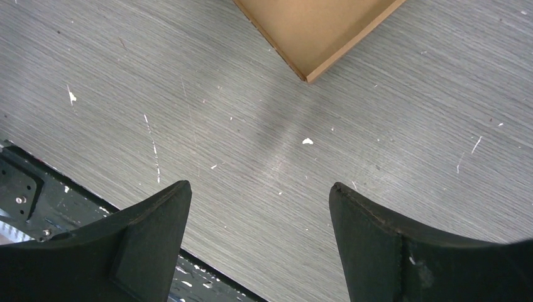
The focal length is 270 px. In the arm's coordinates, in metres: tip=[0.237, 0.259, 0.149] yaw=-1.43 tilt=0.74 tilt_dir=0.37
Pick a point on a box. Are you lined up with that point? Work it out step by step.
Box: at (313, 29)
Going straight down, the gripper lands at: (286, 150)
Gap right in the picture ≈ 0.025 m
Gap up in the picture ≈ 0.117 m
Picture right, in the arm's axes = (cos(yaw), sin(yaw)) = (cos(-1.43), sin(-1.43)) = (0.140, -0.990)
Picture up, in the arm's axes = (-sin(yaw), cos(yaw)) = (0.990, 0.140)
Move = gap right * picture right + gap up * picture up = 0.025 * (0.140, -0.990) + 0.117 * (0.990, 0.140) = (0.119, -0.008) m
Target = tip + move = (0.237, 0.259) + (0.119, -0.008) = (0.356, 0.251) m
Distance to move = sqrt(0.119^2 + (-0.008)^2) = 0.119 m
Lined up (within 0.02 m)? 0.119 >= 0.02, so no
